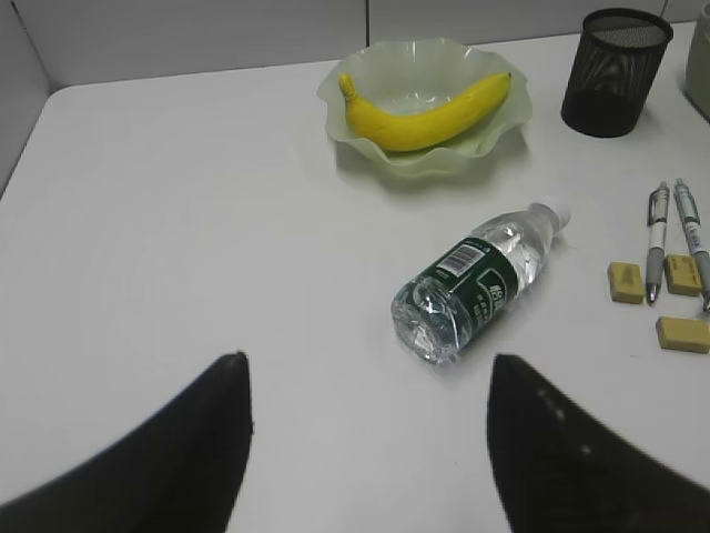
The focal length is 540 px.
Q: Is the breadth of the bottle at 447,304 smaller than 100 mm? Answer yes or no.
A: yes
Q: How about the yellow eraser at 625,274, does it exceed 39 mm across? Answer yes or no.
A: no
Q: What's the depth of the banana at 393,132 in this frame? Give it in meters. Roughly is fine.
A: It's 0.53 m away.
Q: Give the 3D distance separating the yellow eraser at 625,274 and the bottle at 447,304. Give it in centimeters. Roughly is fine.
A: Around 16 cm, point to point.
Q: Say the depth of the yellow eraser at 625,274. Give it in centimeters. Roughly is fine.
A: Close to 43 cm.
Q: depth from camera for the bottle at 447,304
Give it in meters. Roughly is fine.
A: Its depth is about 0.37 m.
